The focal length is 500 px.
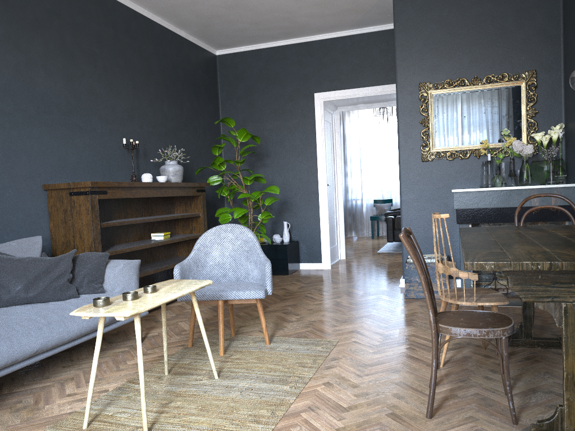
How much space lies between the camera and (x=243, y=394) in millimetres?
2513

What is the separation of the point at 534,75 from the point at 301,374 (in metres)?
3.59

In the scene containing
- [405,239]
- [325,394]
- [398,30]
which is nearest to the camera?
[405,239]

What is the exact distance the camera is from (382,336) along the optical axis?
3.39 m

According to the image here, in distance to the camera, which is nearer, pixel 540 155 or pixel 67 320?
pixel 67 320

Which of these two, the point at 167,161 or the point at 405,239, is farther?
the point at 167,161

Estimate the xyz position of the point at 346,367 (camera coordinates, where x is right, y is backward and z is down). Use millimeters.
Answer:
(336, -2827, 820)

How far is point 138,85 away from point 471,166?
3422 mm

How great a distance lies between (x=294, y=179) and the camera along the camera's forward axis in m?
6.58

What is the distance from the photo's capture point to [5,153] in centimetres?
355

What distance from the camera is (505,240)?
242 cm

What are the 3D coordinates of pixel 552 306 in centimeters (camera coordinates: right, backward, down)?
(100, -187, 31)

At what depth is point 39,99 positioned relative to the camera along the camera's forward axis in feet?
12.6

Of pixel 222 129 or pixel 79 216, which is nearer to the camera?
pixel 79 216

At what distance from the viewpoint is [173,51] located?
5.74 meters

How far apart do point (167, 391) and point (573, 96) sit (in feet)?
13.0

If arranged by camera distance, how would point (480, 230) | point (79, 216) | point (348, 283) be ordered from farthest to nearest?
point (348, 283)
point (79, 216)
point (480, 230)

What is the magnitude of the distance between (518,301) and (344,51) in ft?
12.1

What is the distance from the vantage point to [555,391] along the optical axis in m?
2.37

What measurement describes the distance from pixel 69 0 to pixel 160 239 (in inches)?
88.5

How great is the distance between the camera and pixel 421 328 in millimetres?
3542

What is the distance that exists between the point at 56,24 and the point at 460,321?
12.5ft

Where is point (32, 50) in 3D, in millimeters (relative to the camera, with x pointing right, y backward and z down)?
(-1950, -3803, -1320)
